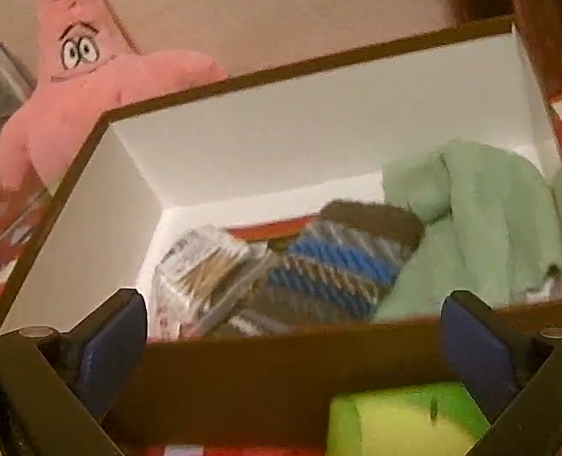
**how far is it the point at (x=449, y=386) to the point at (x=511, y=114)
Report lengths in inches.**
10.1 inches

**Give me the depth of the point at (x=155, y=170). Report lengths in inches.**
22.1 inches

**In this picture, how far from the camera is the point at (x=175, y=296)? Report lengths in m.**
0.476 metres

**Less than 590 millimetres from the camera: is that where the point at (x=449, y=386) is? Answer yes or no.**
Yes

